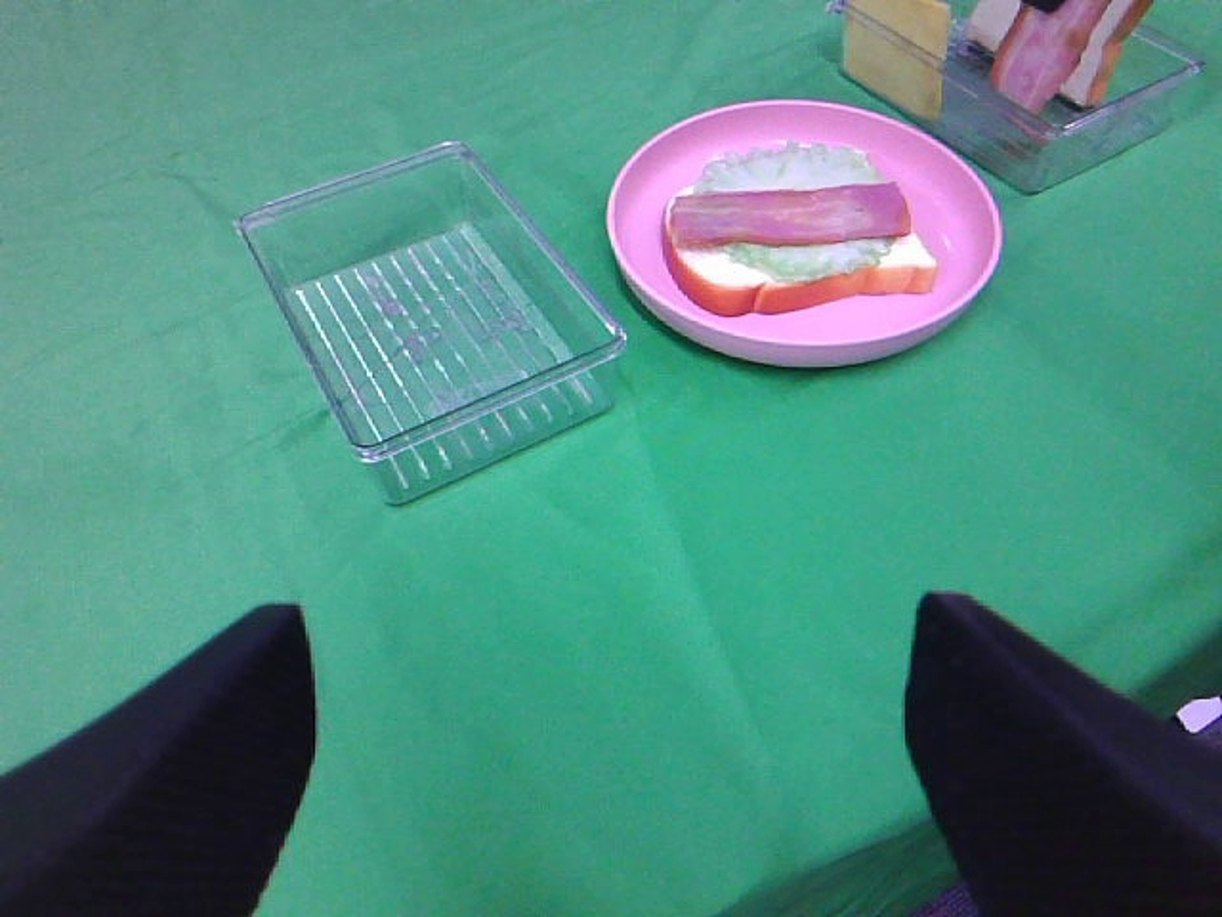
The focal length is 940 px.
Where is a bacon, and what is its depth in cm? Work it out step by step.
Location: (846, 211)
Endpoints: (670, 223), (907, 210)
Apparent size = √((907 − 670)² + (223 − 210)²) = 237 px
Physical size ≈ 12.7 cm
Depth = focal length × physical size ÷ apparent size = 940 × 12.7 ÷ 237 = 50.4 cm
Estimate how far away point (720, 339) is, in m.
0.470
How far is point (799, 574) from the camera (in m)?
0.406
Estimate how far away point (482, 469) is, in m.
0.446
